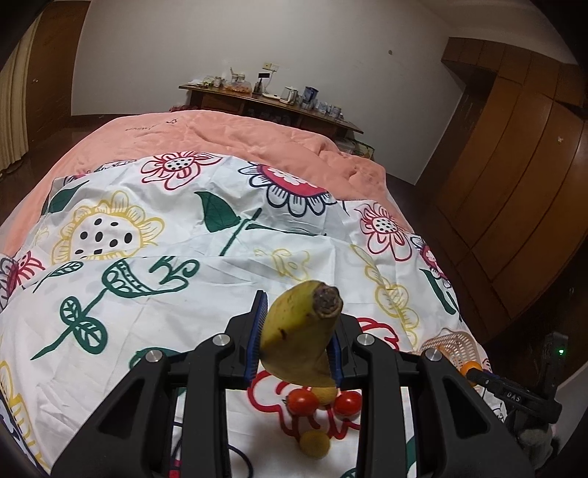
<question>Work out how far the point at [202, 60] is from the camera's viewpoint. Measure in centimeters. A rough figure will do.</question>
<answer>about 186 centimeters</answer>
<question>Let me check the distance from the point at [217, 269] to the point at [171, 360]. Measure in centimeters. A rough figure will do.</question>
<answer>about 20 centimeters</answer>
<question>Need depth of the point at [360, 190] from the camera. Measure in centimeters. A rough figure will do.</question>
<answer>about 91 centimeters</answer>
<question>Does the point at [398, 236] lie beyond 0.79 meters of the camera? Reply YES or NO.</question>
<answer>NO</answer>
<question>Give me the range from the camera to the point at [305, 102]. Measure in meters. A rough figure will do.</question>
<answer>about 2.16 meters</answer>
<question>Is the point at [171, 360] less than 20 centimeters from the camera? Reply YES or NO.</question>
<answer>YES</answer>
